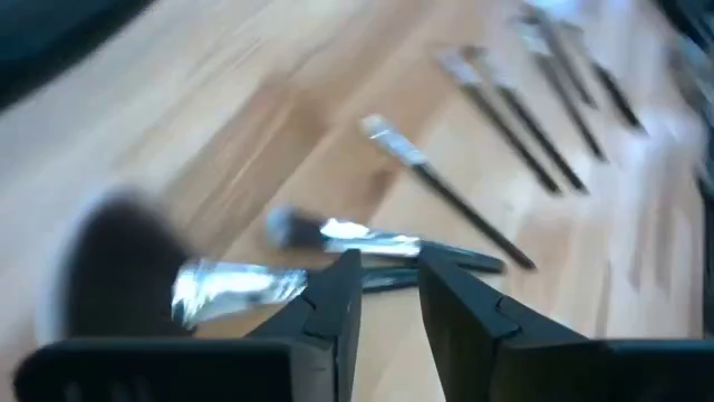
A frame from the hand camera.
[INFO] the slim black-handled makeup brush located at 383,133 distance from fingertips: 10.7 cm.
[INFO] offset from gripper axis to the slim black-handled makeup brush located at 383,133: Right 0.2 cm and up 2.4 cm.
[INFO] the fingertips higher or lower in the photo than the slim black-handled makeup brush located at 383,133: Lower.
